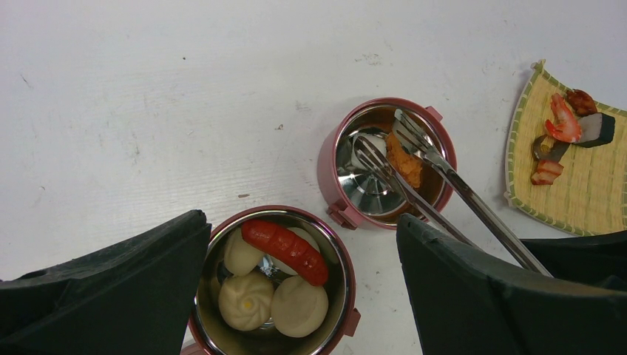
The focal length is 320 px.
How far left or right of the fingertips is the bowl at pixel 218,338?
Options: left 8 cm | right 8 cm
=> left 8 cm
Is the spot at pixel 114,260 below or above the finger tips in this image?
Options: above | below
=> below
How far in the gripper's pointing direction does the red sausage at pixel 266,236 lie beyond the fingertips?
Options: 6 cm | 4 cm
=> 6 cm
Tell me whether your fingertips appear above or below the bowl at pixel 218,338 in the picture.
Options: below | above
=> above
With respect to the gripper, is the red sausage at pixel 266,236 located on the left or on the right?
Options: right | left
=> left
